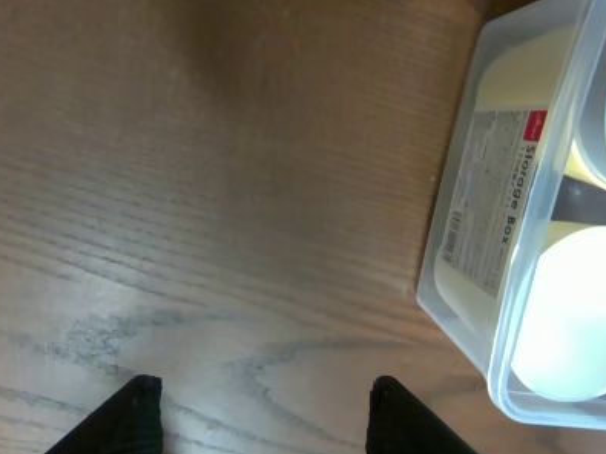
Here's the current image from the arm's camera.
With respect to the fingers, the white cup located at column 596, row 315 is located on the right.
With the gripper as reference, the container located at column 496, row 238 sits to the right.
The estimated depth of the container from the camera is 20.6 centimeters.
The photo places the white cup located at column 596, row 315 at a depth of 20.7 centimeters.
